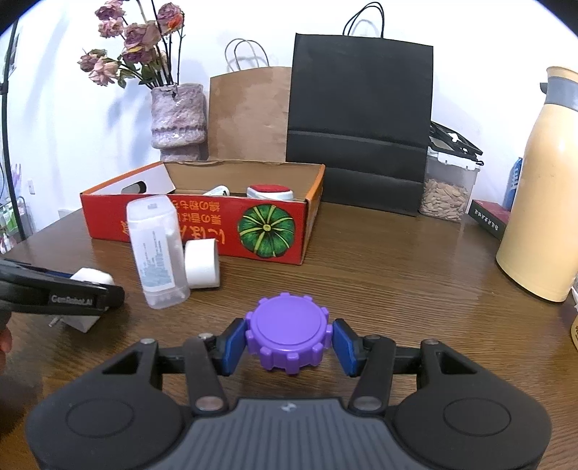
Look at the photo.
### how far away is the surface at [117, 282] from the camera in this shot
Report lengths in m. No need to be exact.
Approx. 0.24m.

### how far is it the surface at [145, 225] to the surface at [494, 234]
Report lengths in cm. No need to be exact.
Approx. 54cm.

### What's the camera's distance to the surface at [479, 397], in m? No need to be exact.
Approx. 0.05m.

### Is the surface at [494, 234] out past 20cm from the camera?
Yep.

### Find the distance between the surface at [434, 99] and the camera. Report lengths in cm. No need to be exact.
Approx. 43cm.

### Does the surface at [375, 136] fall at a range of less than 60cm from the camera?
Yep.

